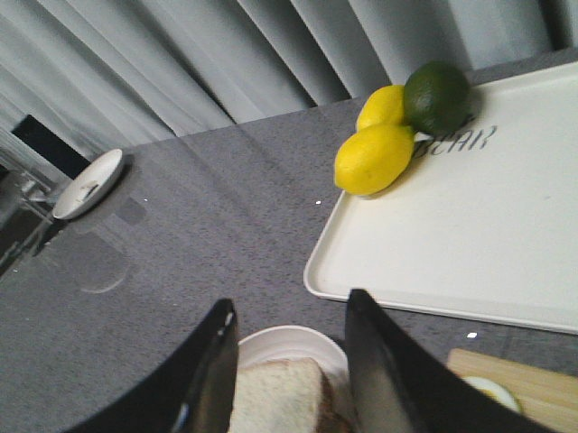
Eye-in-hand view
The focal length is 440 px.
the wooden cutting board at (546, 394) offset left or right of the jaws (millimeters; count left as positive)	-142
gripper advance to level with the bread at (282, 396) (millimeters)	138
approach-axis distance from the gripper tips to the wooden cutting board (millimeters)	101
lateral and vertical end effector move to the bread at (282, 396) (millimeters; count left and down as positive)	(7, 154)
